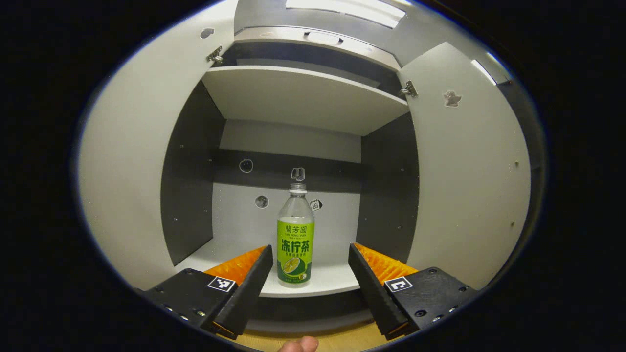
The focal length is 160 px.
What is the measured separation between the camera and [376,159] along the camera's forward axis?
1.423 feet

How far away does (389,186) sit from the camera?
364 millimetres

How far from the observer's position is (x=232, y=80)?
0.24 m

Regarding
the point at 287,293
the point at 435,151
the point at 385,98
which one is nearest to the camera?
the point at 287,293

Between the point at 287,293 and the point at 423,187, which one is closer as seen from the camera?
the point at 287,293

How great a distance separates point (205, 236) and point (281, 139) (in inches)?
15.48

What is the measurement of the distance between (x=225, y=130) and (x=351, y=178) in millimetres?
441

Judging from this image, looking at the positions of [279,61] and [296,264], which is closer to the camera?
[296,264]

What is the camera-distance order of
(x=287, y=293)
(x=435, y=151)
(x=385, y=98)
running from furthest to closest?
(x=385, y=98), (x=435, y=151), (x=287, y=293)

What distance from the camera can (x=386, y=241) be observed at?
0.34m

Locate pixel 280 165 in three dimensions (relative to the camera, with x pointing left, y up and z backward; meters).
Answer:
(0.088, 0.043, -0.446)

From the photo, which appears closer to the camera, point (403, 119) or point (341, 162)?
point (403, 119)

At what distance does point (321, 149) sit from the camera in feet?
1.58

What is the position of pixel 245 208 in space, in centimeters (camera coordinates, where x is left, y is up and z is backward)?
(19.0, -10.0, -41.7)

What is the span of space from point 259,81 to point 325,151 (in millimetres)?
308

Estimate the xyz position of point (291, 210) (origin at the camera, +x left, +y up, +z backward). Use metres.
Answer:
(0.029, -0.054, -0.223)

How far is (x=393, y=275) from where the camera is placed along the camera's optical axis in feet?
0.26

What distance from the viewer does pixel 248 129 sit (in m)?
0.42

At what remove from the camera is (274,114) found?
1.315 feet

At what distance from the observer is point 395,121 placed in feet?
1.14

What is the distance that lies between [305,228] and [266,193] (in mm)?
251

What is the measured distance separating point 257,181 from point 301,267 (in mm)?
297

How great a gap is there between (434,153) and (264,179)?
42.4 cm
